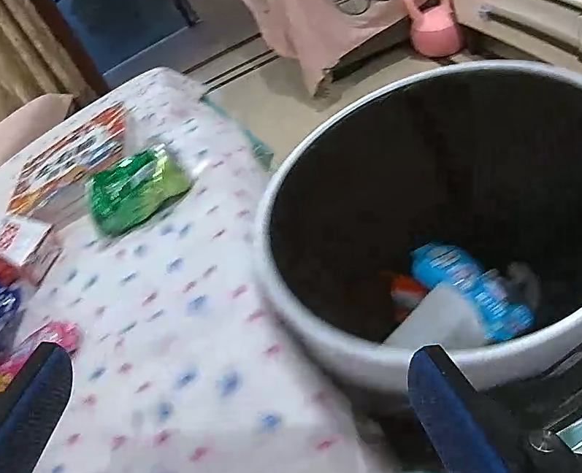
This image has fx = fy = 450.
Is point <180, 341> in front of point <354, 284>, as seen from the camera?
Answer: Yes
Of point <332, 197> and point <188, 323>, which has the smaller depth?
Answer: Point <188, 323>
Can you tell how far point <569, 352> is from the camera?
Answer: 4.9 inches
